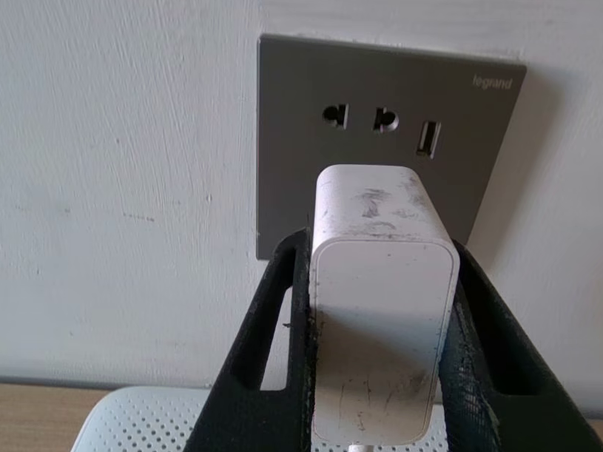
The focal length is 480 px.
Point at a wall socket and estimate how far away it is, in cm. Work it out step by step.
Position in the image: (362, 103)
Edge pixels: (258, 147), (498, 150)
Span in the image = √((498 − 258)² + (150 − 147)²) = 240 px
True span ≈ 8.7 cm
Distance from the camera = focal length × true span ÷ span in the image = 480 × 8.7 ÷ 240 = 17.4 cm
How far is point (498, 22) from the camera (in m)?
0.158
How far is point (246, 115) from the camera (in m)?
0.176
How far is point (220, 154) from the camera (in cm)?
18.5
